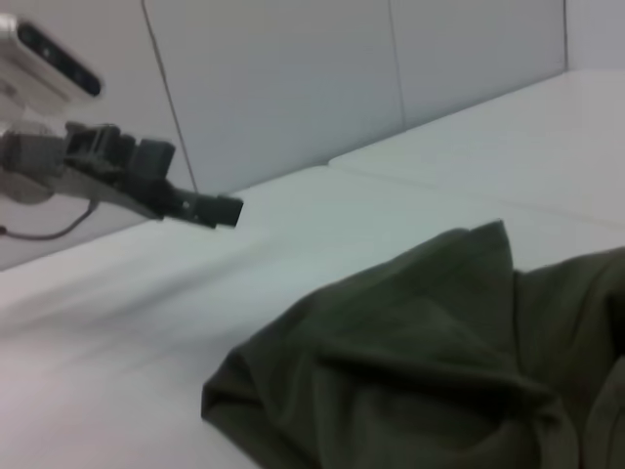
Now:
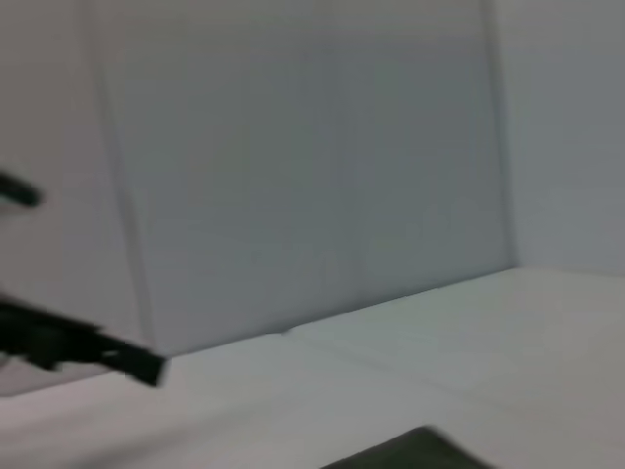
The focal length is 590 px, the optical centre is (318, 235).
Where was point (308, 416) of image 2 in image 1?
[356, 230]
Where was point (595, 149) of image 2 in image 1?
out of view
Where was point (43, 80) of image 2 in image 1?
out of view
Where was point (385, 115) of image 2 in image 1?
out of view
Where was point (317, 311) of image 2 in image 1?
[361, 137]
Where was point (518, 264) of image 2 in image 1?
[572, 68]
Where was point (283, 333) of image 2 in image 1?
[326, 164]
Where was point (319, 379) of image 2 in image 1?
[366, 198]
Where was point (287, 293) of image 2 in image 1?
[329, 121]
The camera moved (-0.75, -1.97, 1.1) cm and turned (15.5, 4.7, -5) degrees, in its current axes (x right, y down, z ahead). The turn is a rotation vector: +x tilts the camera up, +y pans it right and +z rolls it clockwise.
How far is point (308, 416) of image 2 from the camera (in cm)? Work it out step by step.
In image 1: (356, 230)
Lens distortion: small
Without the rotation = (356, 230) rotated by (-15.5, -4.7, 5) degrees = (301, 394)
Disparity in y = 394 − 416 = -22 px
Pixels from centre = 394 − 235 = 159 px
Depth = (focal length × move down − pixels from centre × move ahead) / disparity = (590 × (-1.97) − 159 × 1.1) / (-22) = (-1162.3 − 174.9) / (-22) = -1337.2 / (-22) = 60.8 cm
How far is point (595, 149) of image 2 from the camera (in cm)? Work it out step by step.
In image 1: out of view, so can't triangulate
Depth ≈ 108.6 cm
